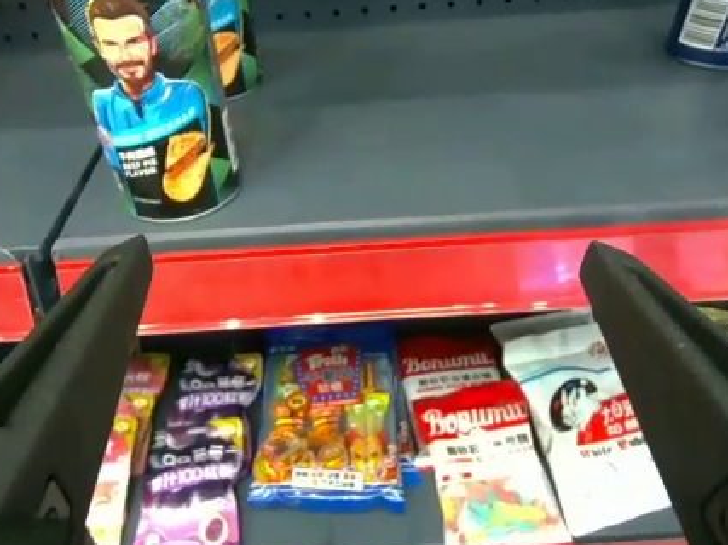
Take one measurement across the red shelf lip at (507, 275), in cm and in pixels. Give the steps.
Real size ≈ 4.0 cm
Edge pixels: (505, 234), (509, 312)
Apparent size = √((509 - 505)² + (312 - 234)²) = 78 px
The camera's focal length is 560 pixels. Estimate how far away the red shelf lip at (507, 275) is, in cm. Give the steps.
Depth = focal length × real size / apparent size = 560 × 4.0 / 78 = 28.7 cm
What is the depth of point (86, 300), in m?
0.105
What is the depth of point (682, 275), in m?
0.271
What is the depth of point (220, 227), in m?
0.278
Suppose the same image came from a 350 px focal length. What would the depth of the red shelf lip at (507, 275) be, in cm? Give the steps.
Depth = focal length × real size / apparent size = 350 × 4.0 / 78 = 17.9 cm
